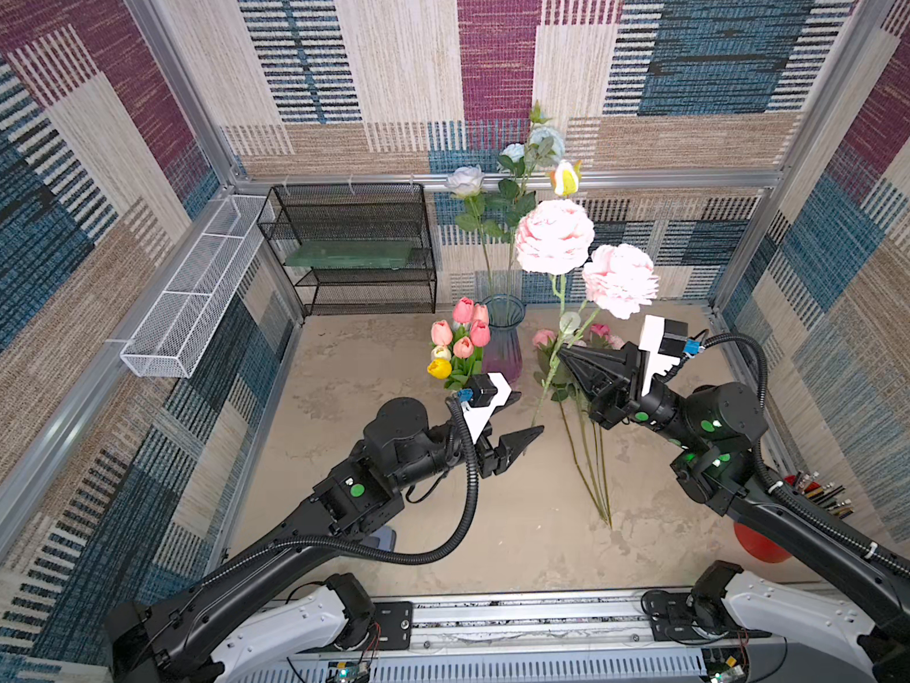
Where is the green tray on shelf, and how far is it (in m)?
(328, 253), 0.994 m
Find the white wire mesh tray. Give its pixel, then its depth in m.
(181, 327), 0.731 m
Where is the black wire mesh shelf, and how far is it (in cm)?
(343, 247), 107.7 cm
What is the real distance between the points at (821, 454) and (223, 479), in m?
1.243
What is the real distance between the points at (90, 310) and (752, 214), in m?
1.304
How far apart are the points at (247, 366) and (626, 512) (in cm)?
89.7
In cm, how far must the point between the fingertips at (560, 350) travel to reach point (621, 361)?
7.5
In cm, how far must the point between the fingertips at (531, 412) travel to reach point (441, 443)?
14.1
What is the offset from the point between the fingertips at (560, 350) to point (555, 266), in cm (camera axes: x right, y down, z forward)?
-2.3, -8.2, -11.9
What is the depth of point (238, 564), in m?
0.433
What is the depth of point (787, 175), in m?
0.944
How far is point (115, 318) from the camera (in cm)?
66.6
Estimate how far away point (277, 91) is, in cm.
82.0
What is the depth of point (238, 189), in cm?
94.3
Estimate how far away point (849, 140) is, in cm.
80.1
